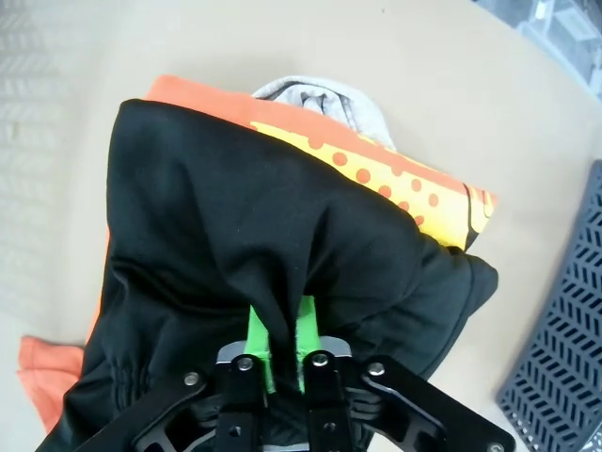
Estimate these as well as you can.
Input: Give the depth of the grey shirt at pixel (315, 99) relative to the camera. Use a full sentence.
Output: From where the picture was taken, the grey shirt at pixel (315, 99) is about 15.3 centimeters away.
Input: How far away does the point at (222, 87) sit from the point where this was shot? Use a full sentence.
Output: Seen from the camera, the point at (222, 87) lies at a depth of 19.0 centimeters.
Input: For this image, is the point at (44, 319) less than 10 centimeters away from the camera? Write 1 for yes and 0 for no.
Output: 0
